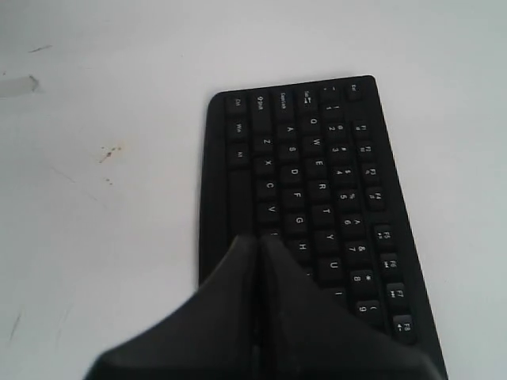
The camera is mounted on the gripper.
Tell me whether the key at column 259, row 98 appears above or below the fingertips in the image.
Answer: In the image, the key at column 259, row 98 is above the fingertips.
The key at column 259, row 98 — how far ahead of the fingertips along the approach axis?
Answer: Close to 8.5 in.
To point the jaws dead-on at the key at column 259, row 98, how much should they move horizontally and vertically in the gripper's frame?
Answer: Shift 0.2 in right and 0.8 in up.
